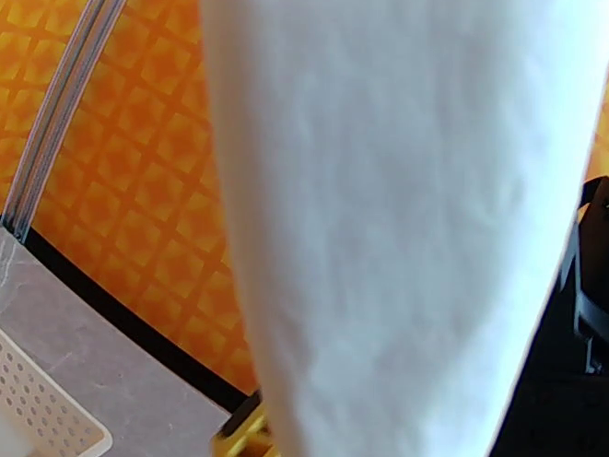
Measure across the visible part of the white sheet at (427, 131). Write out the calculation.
Physical span ~ 3.2 cm
Opposite edges: (216, 136), (593, 128)
Apparent span = sqrt((593 - 216)**2 + (136 - 128)**2) = 377 px
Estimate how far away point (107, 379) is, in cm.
63.7
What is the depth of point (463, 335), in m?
0.048
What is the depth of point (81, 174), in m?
0.827
